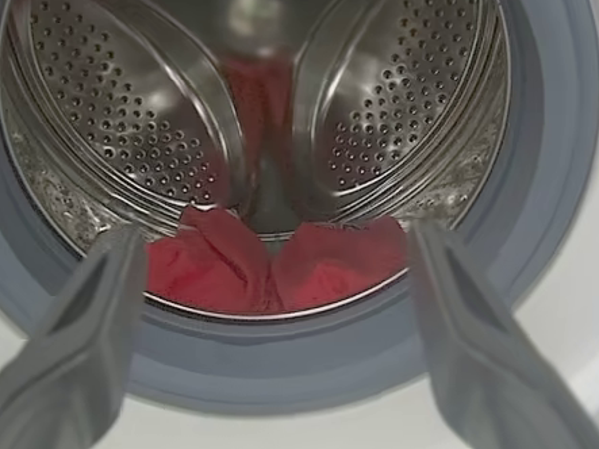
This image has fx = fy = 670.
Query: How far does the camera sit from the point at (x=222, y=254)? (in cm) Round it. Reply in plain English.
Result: I'd say 66 cm.
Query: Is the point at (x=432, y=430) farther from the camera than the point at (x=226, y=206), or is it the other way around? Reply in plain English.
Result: I think the point at (x=226, y=206).
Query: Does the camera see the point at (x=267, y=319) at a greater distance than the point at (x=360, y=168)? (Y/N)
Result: N
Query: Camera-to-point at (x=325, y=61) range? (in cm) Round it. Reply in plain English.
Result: The depth is 71 cm.
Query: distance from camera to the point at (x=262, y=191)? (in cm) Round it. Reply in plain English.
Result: The depth is 78 cm.
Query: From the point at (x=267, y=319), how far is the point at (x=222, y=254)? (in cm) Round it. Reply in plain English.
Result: It's about 18 cm.
